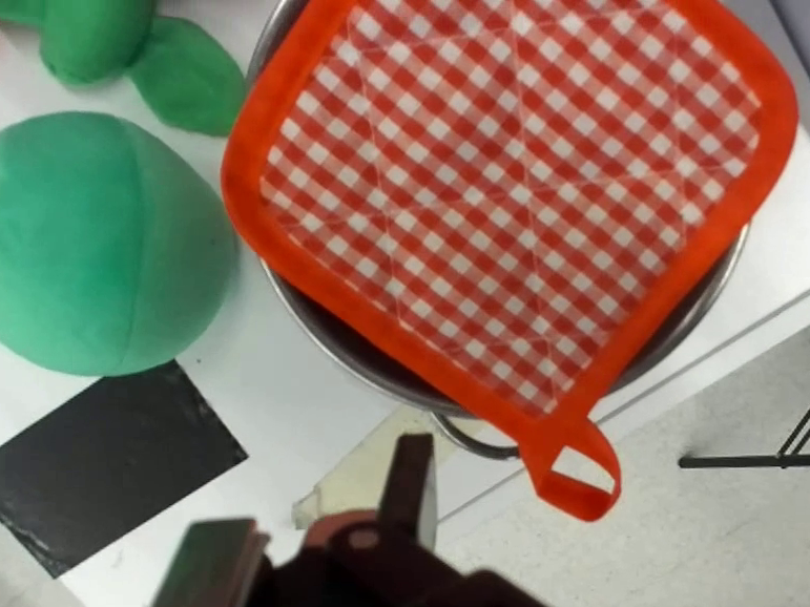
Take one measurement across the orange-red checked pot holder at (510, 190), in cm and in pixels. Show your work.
True span ~ 11.2 cm
Opposite edges: (266, 66), (700, 286)
Span in the image = sqrt((700 - 266)**2 + (286 - 66)**2) = 487 px
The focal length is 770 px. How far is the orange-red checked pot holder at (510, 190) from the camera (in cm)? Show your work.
Depth = focal length * true span / span in the image = 770 * 11.2 / 487 = 17.7 cm
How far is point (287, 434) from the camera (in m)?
0.26
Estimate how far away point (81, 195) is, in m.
0.18
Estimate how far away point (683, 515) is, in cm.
129.9
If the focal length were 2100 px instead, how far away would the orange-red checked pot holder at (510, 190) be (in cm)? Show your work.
Depth = focal length * true span / span in the image = 2100 * 11.2 / 487 = 48.3 cm
